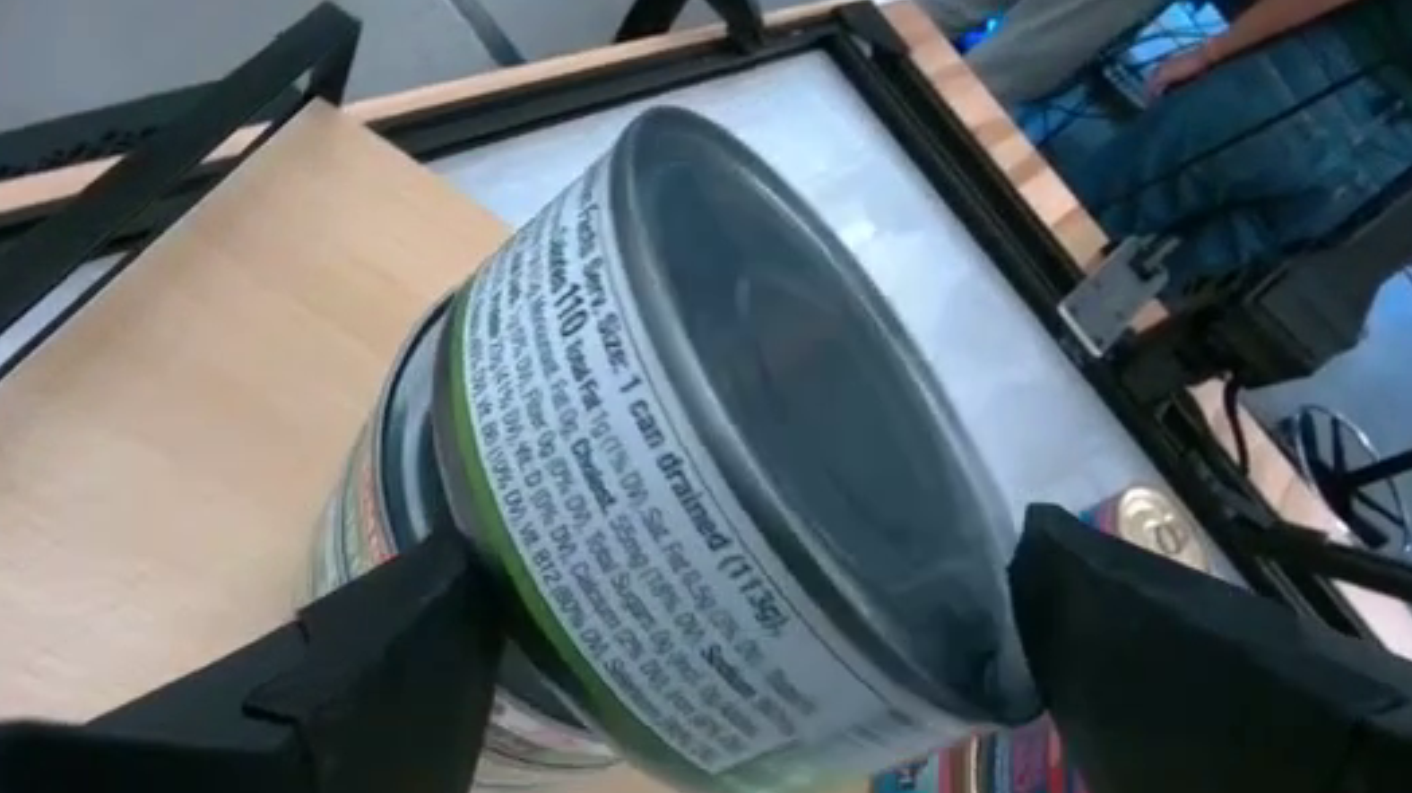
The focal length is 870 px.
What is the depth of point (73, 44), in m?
1.285
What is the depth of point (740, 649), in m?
0.088
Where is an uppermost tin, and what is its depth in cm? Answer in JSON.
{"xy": [743, 479], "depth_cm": 8.3}
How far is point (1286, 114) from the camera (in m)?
1.151
